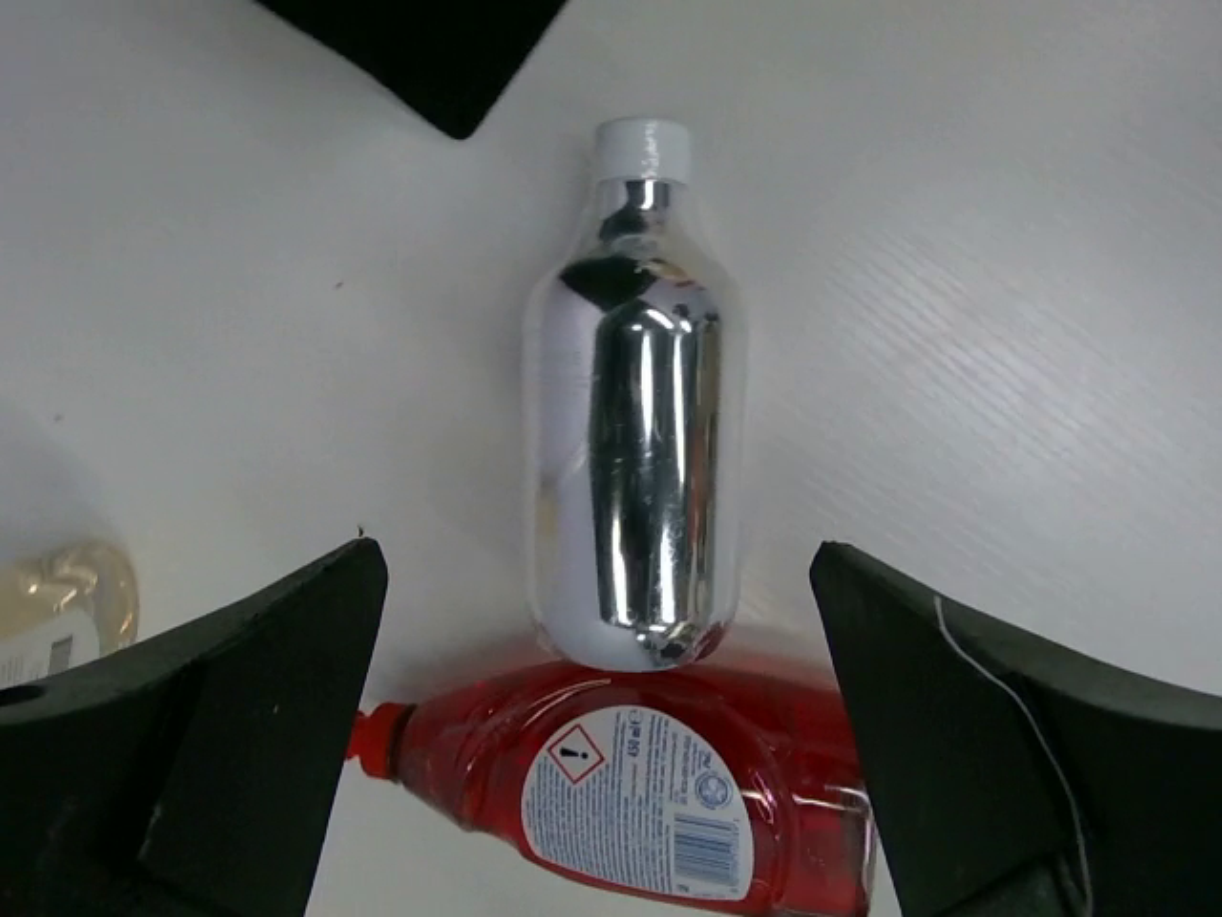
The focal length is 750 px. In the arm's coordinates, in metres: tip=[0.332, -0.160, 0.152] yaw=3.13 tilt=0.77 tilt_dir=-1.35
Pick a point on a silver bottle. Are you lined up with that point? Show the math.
Silver bottle: pixel (632, 402)
Spot straight below the gripper: (661, 501)
Gap right in the image ≈ -0.009 m
Gap up in the image ≈ 0.030 m
Image right, in the arm's axes = (cos(yaw), sin(yaw)) = (cos(3.13), sin(3.13)) = (-1.000, 0.012)
Image up, in the arm's axes = (-sin(yaw), cos(yaw)) = (-0.012, -1.000)
Move = gap right × image right + gap up × image up = -0.009 × (-1.000, 0.012) + 0.030 × (-0.012, -1.000) = (0.009, -0.030) m
Target = tip + move = (0.332, -0.160) + (0.009, -0.030) = (0.341, -0.190) m
Length of the move = √(0.009² + (-0.030)²) = 0.031 m
Lined up (within 0.02 m)? 0.031 ≥ 0.02, so no
